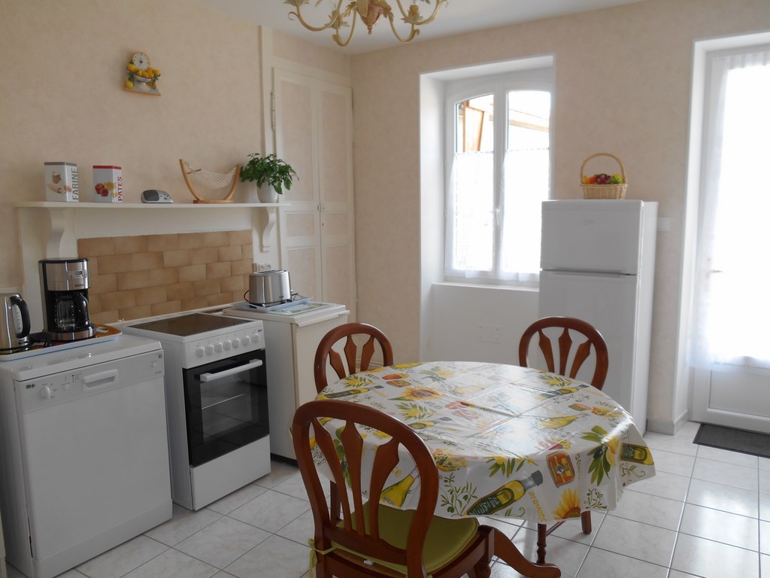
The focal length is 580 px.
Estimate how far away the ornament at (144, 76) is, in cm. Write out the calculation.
Endpoints: (142, 52), (142, 93)
True size ≈ 22.5 cm
Apparent size = 93 - 52 = 41 px
Distance = focal length × true size / apparent size = 580 × 22.5 / 41 = 318.3 cm
